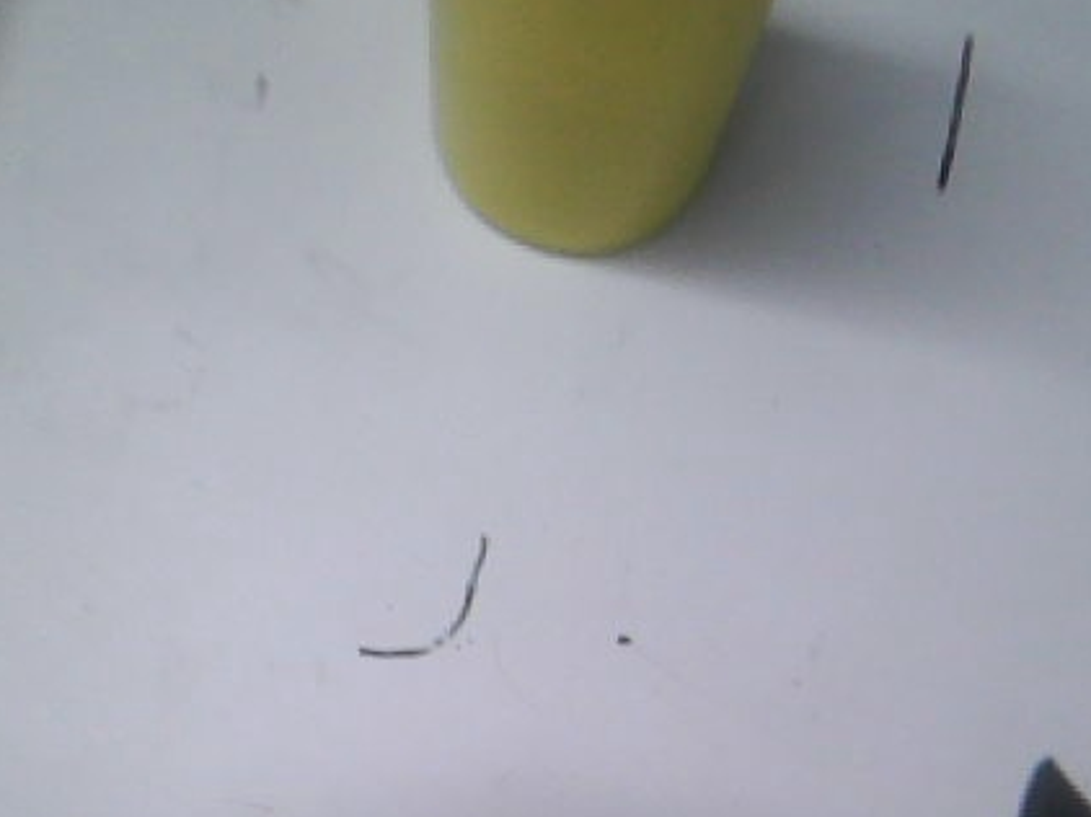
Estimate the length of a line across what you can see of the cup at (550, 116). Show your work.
Actual size ≈ 6.0 cm
Opposite edges: (435, 116), (727, 116)
Size in the image = 727 − 435 = 292 px
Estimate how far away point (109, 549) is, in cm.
27.2
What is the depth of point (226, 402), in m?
0.280
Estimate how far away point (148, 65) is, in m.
0.290
